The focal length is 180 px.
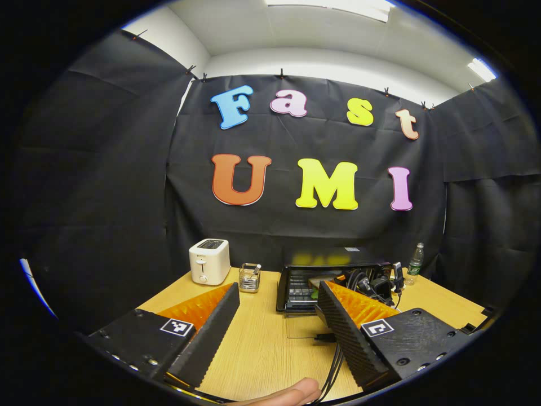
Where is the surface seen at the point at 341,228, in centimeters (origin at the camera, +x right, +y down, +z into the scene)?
(37.0, 14.9, 88.5)

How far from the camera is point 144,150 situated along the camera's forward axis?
70.6 cm

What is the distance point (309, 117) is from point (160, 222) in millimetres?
1074

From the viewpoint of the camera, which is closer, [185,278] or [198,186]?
[185,278]

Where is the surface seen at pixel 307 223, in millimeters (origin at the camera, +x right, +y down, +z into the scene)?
(192, 116, 903)

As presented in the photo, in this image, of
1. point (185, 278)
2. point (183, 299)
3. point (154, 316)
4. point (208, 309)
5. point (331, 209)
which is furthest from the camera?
point (331, 209)

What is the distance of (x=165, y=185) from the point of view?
2.913ft

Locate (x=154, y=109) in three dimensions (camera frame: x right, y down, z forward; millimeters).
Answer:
(-638, -573, 696)

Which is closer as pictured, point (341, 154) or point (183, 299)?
point (183, 299)

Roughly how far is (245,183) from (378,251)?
2.804ft

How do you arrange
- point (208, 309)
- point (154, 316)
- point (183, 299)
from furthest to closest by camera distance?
point (183, 299)
point (208, 309)
point (154, 316)

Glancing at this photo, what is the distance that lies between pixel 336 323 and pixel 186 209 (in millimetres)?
962

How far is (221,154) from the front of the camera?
3.046 feet

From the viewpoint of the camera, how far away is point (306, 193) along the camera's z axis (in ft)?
3.00

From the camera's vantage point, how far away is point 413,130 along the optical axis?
87.9 cm

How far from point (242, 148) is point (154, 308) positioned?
3.009ft

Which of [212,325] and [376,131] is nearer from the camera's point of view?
[212,325]

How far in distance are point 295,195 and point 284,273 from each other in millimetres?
548

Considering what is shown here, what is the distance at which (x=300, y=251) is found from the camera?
0.59 meters

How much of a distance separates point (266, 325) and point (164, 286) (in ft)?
2.49

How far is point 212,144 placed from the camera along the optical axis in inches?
36.59

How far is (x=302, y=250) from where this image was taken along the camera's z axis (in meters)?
0.61

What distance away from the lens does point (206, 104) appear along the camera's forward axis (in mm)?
932
